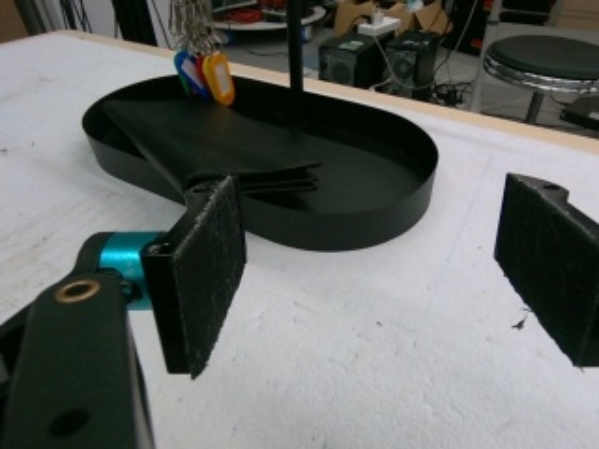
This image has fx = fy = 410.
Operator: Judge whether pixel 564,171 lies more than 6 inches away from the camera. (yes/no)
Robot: Yes.
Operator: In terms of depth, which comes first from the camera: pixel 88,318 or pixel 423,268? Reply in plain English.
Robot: From the camera's viewpoint, the closer of pixel 88,318 and pixel 423,268 is pixel 88,318.
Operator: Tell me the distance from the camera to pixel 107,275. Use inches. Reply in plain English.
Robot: The scene depth at pixel 107,275 is 3.1 inches.
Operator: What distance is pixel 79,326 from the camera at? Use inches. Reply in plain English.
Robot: The z-distance from the camera to pixel 79,326 is 2.6 inches.
